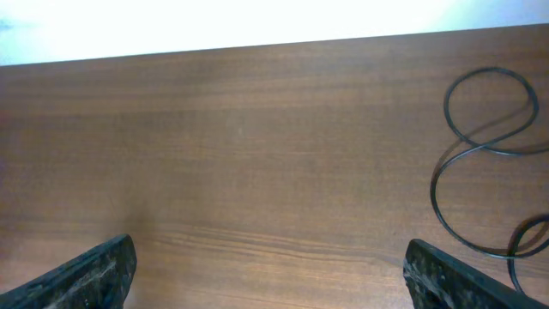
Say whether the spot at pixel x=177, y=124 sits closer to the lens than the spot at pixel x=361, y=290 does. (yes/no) no
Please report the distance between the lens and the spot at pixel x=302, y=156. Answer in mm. 506
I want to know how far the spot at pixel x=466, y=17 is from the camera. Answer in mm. 487
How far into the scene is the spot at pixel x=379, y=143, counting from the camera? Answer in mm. 486
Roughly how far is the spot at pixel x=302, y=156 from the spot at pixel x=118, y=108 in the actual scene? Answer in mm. 431
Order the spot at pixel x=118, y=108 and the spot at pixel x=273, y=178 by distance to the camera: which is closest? spot at pixel x=273, y=178
